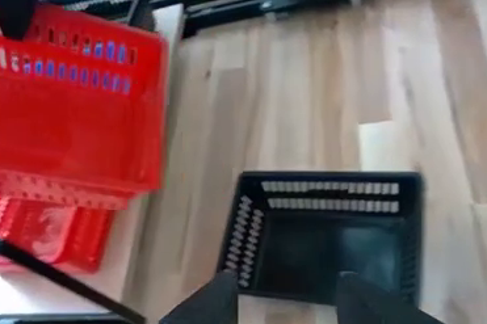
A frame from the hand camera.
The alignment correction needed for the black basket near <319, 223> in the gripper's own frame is 4.9 centimeters right and 8.6 centimeters down.
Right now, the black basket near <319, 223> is 29.8 centimeters from the gripper tips.
